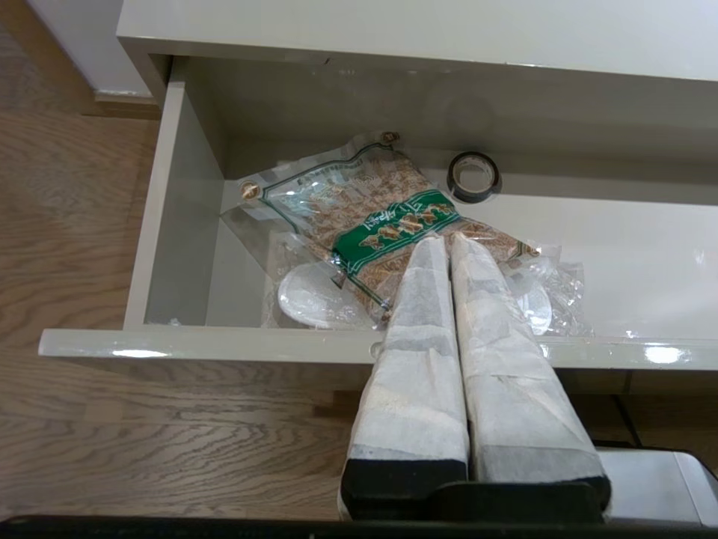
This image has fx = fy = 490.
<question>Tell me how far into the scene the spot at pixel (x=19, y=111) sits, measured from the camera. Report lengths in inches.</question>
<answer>That's 44.5 inches.</answer>
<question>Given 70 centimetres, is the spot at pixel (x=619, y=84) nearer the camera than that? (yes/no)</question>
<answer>yes</answer>
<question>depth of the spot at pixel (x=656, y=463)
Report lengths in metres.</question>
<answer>The depth is 0.643 metres.</answer>
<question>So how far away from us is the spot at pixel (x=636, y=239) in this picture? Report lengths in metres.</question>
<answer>About 0.586 metres.</answer>
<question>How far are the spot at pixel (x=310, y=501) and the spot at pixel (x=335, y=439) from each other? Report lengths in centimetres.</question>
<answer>roughly 11.1 centimetres</answer>
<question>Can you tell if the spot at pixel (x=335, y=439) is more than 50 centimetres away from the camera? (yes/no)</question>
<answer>yes</answer>
